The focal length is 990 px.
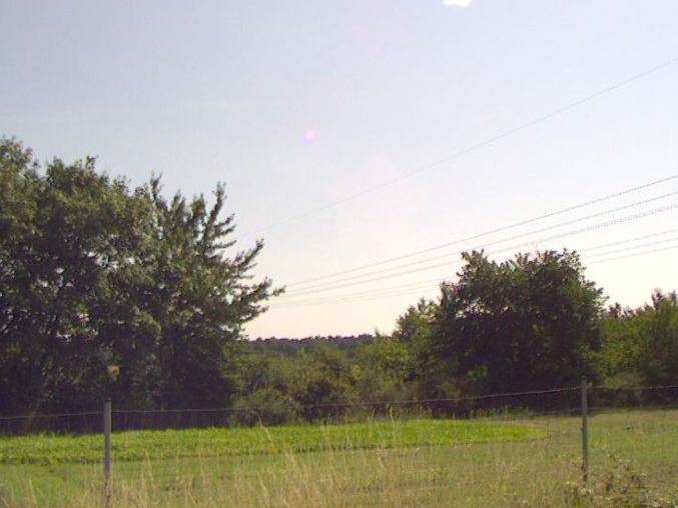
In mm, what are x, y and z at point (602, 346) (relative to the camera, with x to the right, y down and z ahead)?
(11351, 3974, 45998)

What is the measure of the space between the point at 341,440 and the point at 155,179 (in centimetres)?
1377

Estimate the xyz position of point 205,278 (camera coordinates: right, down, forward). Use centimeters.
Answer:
(-437, 74, 3219)

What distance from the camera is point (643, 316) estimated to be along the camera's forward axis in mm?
51621

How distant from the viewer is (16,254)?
91.3 ft

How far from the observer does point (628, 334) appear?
5419 centimetres

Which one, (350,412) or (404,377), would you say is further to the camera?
(404,377)

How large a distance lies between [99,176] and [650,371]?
29.9 meters

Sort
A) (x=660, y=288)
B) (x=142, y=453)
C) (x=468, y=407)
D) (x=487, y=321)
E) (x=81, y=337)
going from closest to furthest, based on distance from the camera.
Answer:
(x=142, y=453)
(x=81, y=337)
(x=468, y=407)
(x=487, y=321)
(x=660, y=288)

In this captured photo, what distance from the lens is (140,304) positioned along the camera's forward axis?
3069 centimetres

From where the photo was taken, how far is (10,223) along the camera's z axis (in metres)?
28.1

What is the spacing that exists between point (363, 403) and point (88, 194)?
14.4 m

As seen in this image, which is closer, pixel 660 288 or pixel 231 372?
pixel 231 372

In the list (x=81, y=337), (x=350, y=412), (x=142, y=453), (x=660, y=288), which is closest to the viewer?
(x=142, y=453)

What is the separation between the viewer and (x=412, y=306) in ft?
213

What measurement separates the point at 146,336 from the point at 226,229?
24.3ft

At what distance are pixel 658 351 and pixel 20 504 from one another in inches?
1619

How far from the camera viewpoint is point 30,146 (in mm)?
33827

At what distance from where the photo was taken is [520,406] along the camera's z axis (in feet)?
144

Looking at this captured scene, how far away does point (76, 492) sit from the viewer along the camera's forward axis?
1769 cm

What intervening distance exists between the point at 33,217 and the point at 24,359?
4.38m

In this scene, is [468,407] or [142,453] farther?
[468,407]

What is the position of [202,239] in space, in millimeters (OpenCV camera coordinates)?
(-5086, -554, 36678)
